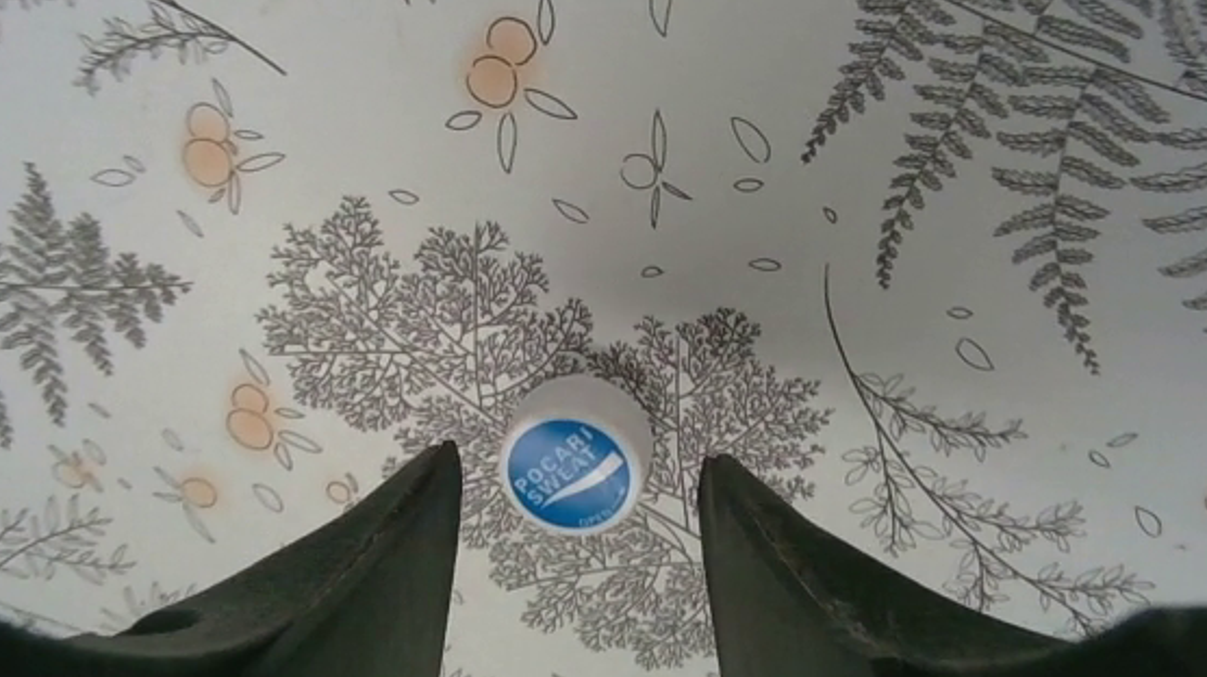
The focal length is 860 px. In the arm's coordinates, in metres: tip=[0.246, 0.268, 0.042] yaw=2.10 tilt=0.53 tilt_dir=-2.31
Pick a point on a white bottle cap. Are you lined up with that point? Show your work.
White bottle cap: at (567, 467)
Spot straight below the gripper: (591, 435)
Gap right in the picture: about -0.005 m
Gap up in the picture: about -0.006 m
Picture right, in the arm's axes = (cos(yaw), sin(yaw)) = (cos(2.10), sin(2.10)) = (-0.505, 0.863)
Picture up, in the arm's axes = (-sin(yaw), cos(yaw)) = (-0.863, -0.505)
Move = gap right * picture right + gap up * picture up = -0.005 * (-0.505, 0.863) + (-0.006) * (-0.863, -0.505) = (0.008, -0.001) m
Target = tip + move = (0.246, 0.268) + (0.008, -0.001) = (0.254, 0.267) m
Distance to move = sqrt(0.008^2 + (-0.001)^2) = 0.008 m
Lined up (within 0.02 m)? 0.008 < 0.02, so yes
